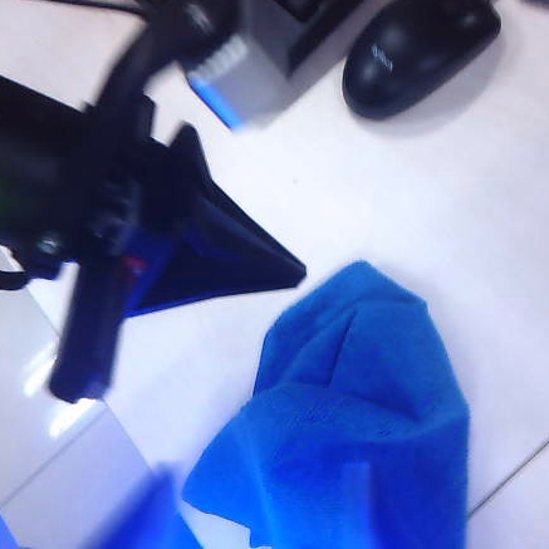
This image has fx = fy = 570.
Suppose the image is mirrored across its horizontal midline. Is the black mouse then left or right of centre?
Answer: right
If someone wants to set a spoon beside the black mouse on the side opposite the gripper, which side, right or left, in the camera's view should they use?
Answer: right
